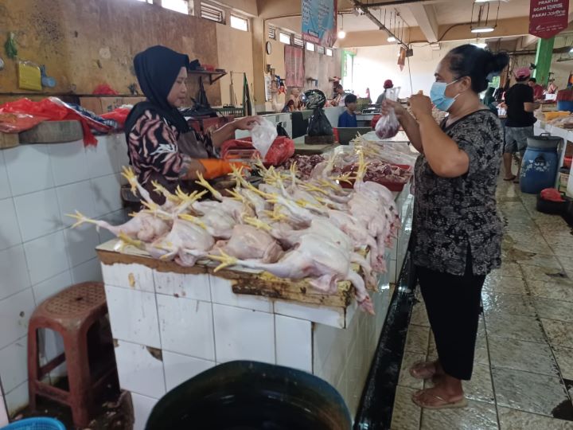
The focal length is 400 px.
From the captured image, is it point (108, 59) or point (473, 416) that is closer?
point (473, 416)

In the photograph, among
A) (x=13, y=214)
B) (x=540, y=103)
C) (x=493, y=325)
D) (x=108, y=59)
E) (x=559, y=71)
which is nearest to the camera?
(x=13, y=214)

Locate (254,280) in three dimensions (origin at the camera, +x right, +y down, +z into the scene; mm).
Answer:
(-106, 215, 1313)

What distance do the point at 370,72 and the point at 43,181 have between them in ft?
68.4

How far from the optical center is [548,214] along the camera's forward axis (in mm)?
5938

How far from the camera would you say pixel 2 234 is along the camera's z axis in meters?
2.07

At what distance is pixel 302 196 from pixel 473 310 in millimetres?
1106

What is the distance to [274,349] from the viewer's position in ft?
4.62

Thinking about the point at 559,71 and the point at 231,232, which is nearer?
the point at 231,232

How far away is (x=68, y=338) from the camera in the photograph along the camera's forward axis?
2.07 metres

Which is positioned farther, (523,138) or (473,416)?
(523,138)

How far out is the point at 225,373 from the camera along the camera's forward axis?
108 cm

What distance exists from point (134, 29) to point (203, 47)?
2.04m

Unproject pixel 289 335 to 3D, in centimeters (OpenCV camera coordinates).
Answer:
(1, 41, 136)

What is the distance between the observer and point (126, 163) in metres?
2.87

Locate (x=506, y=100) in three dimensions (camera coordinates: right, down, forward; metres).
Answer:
(4.12, -2.14, 7.48)

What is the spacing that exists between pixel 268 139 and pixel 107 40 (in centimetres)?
426

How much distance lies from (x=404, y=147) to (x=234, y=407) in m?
3.35

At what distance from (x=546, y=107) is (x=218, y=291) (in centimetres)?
1079

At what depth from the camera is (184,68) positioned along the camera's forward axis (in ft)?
7.70

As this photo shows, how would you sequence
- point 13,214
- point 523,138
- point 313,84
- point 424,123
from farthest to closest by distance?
point 313,84 > point 523,138 > point 13,214 > point 424,123

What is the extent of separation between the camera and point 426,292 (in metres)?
2.21

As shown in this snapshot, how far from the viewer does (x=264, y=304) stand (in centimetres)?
136
